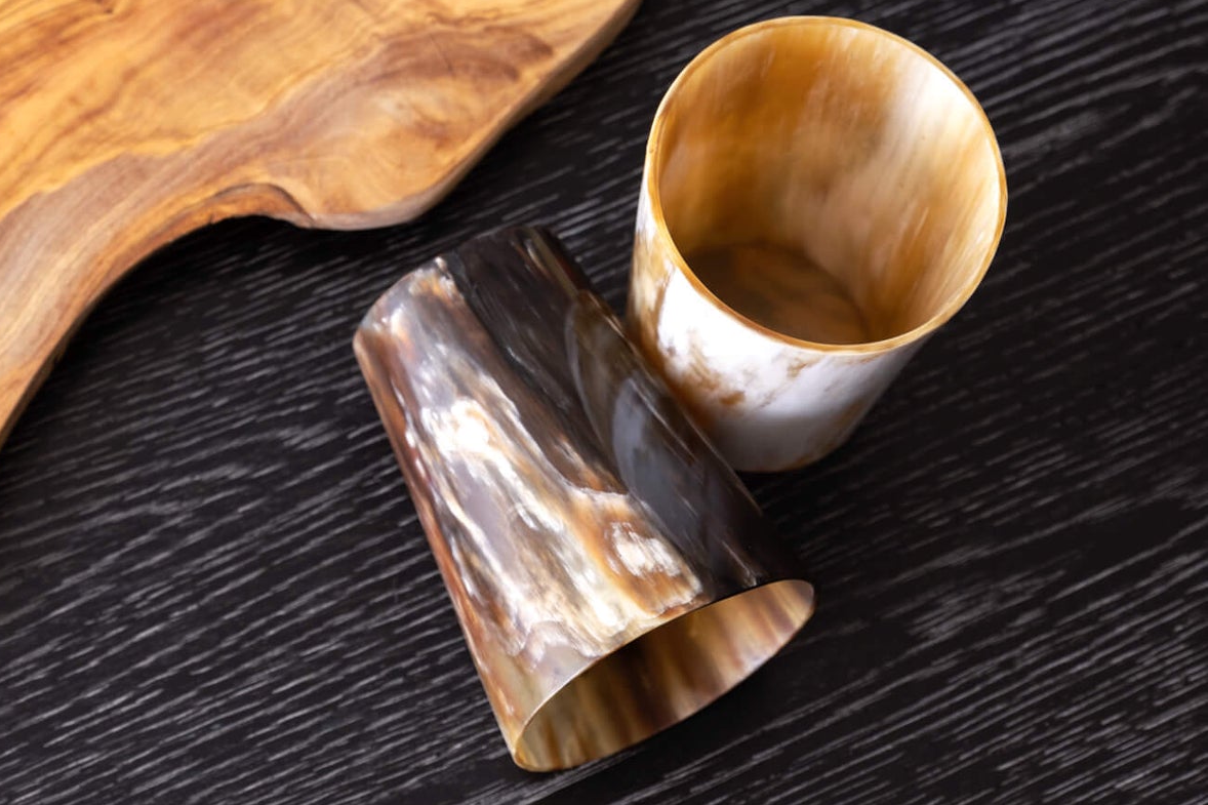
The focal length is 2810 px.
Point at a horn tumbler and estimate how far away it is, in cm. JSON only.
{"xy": [569, 504], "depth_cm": 59.0}
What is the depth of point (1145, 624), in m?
0.655
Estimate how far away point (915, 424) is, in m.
0.676
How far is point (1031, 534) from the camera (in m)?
0.663
